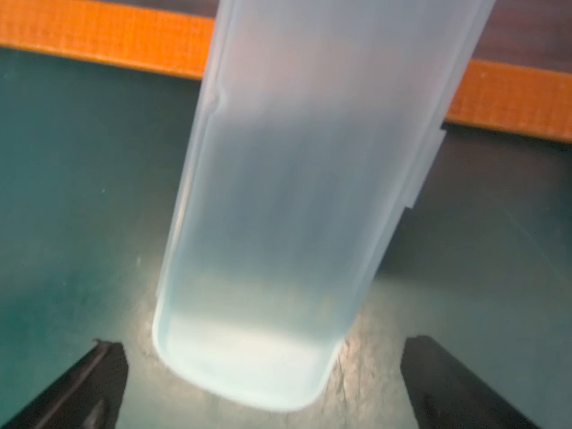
In this photo, of the spot at pixel x=440, y=367 and the light blue pencil case near x=293, y=215, the one closer to the camera is the spot at pixel x=440, y=367.
The range from the camera to the spot at pixel x=475, y=426 is 7.5cm.
The camera is separated from the spot at pixel x=312, y=279 by 11.8cm.
The spot at pixel x=106, y=273 appears at a camera distance of 13.9cm.
Of the spot at pixel x=101, y=414 and the spot at pixel x=536, y=95, the more remote from the camera is the spot at pixel x=536, y=95.
